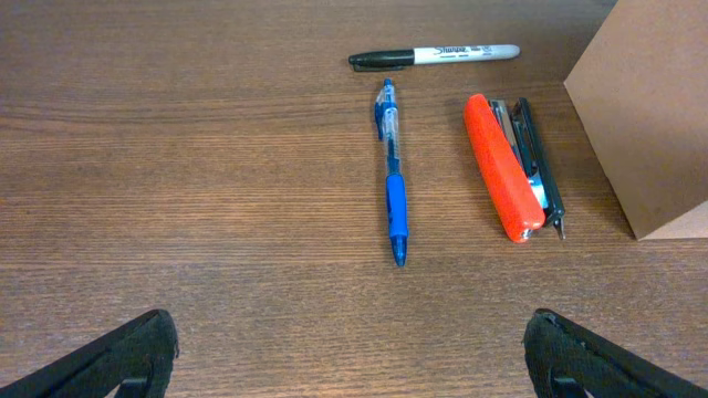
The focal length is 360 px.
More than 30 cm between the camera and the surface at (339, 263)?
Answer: nope
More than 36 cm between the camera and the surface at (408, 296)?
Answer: nope
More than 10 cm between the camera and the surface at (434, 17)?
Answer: yep
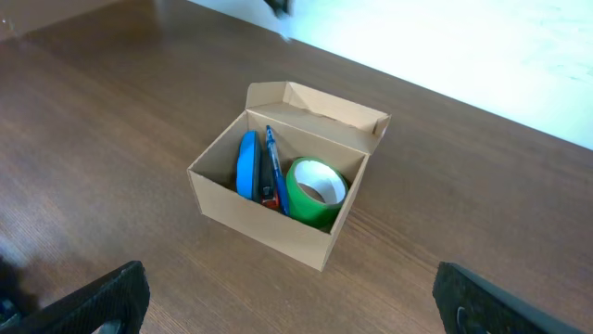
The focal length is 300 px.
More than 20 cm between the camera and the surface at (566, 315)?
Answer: yep
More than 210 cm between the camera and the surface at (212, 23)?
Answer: nope
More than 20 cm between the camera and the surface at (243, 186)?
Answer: yep
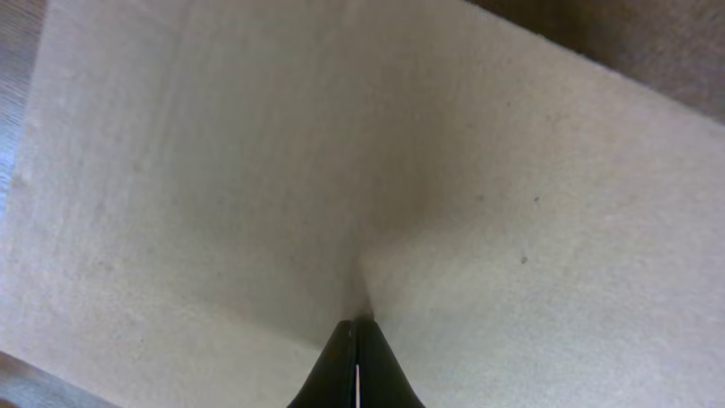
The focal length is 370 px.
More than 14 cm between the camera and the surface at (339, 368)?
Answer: nope
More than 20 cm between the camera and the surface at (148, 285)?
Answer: nope
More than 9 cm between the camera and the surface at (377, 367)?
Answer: nope
